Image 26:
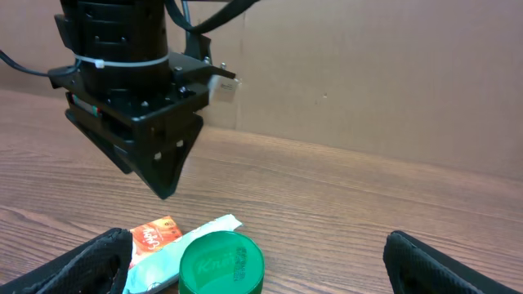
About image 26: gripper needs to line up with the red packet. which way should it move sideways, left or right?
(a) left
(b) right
(a) left
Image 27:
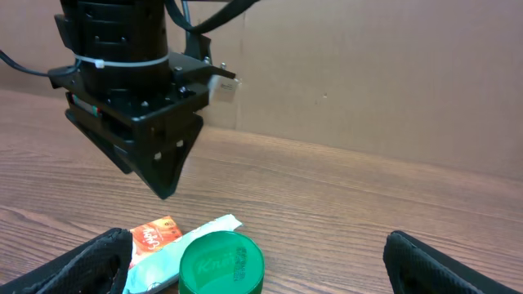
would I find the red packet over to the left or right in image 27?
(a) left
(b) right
(a) left
